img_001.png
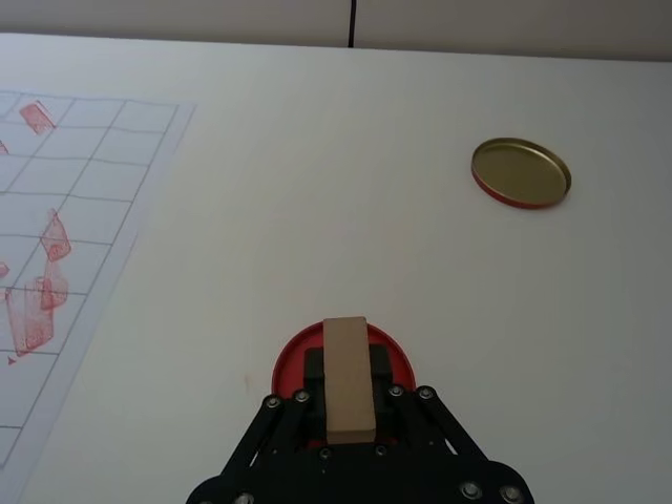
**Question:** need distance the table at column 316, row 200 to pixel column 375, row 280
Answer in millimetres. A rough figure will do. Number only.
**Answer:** 67

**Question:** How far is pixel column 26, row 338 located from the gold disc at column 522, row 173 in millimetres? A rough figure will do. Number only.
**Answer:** 320

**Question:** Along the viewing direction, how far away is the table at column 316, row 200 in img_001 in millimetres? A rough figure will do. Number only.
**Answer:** 270

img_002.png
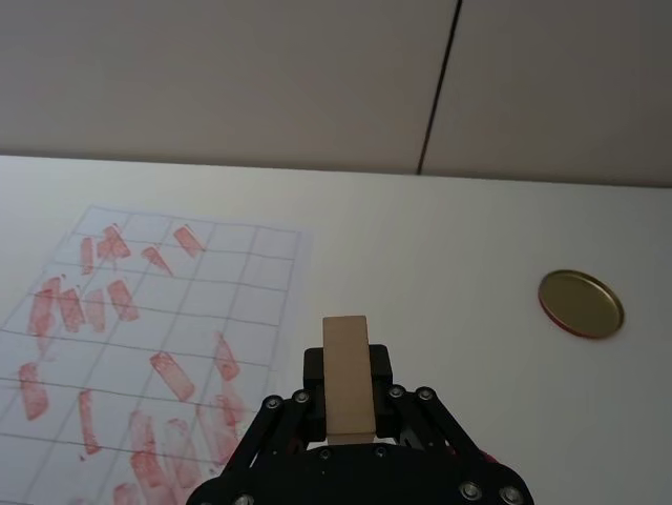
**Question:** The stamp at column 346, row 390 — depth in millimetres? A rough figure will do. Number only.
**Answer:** 165

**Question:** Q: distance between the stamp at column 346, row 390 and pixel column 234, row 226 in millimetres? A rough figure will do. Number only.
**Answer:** 257

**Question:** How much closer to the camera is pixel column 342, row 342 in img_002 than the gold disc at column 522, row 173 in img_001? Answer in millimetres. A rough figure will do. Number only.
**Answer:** 116

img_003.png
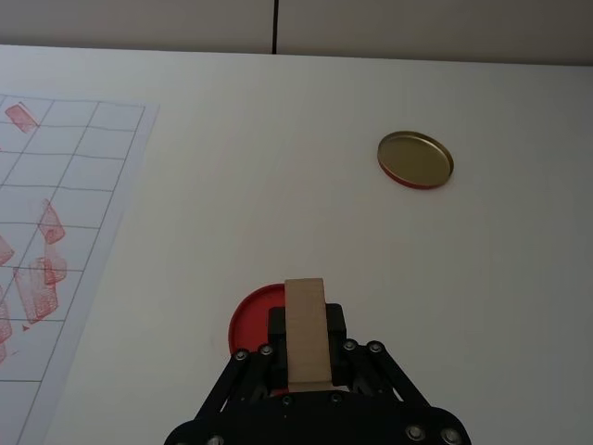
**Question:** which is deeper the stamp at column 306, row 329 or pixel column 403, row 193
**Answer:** pixel column 403, row 193

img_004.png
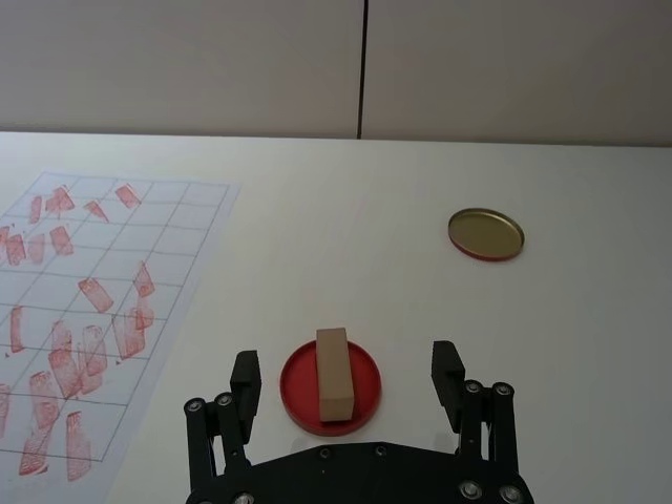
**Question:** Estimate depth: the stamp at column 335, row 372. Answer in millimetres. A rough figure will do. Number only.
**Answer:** 257

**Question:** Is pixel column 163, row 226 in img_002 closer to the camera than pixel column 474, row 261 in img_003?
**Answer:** no

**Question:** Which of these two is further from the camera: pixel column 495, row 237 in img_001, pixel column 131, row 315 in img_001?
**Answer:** pixel column 495, row 237 in img_001

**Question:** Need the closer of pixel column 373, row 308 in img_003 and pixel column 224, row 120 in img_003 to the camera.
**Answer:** pixel column 373, row 308 in img_003

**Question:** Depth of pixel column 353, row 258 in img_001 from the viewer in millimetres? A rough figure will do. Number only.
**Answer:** 250

